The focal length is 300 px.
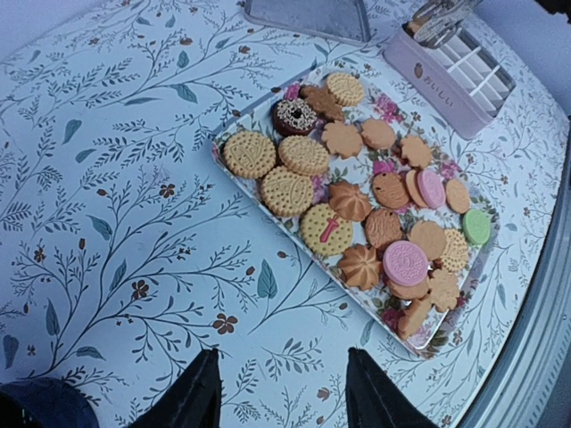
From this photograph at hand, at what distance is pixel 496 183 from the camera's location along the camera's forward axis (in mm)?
354

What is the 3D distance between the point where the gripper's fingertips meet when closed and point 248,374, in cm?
15.4

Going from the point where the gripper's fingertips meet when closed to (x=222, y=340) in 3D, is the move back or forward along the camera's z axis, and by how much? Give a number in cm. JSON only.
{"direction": "forward", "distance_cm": 13.4}

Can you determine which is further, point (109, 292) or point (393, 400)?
point (109, 292)

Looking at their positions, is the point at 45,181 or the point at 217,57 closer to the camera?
the point at 45,181

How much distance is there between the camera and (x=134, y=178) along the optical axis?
0.256 meters

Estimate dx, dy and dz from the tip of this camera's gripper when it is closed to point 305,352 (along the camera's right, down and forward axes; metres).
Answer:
(0.019, 0.068, 0.143)

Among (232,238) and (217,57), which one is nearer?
(232,238)

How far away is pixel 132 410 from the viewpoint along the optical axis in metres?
0.190

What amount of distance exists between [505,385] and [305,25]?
1.770ft

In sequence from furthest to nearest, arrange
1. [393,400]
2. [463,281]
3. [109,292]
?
[463,281], [109,292], [393,400]

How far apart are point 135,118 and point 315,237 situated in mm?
214

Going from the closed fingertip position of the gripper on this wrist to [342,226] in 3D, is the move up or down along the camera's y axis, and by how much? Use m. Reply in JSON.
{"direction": "up", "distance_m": 0.036}

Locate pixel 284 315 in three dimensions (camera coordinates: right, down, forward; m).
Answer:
(0.001, 0.088, 0.244)

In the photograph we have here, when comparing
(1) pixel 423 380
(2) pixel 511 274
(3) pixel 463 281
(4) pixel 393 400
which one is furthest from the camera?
(2) pixel 511 274

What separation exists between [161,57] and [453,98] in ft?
1.213

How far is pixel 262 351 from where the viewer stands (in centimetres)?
23.0

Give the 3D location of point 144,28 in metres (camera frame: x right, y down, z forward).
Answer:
(-0.182, -0.238, 0.321)

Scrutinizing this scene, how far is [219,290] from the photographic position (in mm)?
241

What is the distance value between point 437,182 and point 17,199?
443 millimetres

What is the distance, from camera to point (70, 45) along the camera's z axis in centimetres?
29.1

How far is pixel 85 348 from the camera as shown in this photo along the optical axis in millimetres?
199

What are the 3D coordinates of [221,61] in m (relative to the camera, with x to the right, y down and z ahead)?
(-0.071, -0.172, 0.321)

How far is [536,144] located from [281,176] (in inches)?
19.99

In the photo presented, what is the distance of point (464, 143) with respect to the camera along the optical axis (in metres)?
0.363

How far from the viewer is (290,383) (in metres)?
0.225

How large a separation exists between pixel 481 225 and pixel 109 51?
0.498m
